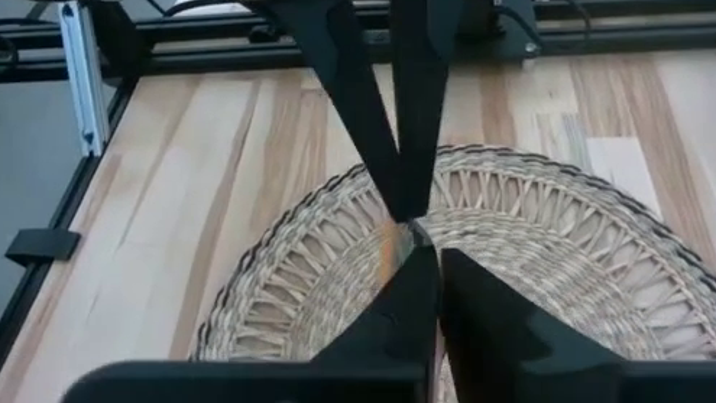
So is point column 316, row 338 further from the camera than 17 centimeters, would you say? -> Yes
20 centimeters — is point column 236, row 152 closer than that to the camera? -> No
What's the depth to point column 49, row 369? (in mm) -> The camera is 361 millimeters from point column 49, row 369.
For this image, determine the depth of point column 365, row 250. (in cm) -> Roughly 36.3 centimeters from the viewpoint.
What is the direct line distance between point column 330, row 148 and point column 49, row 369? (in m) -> My estimate is 0.270 meters.
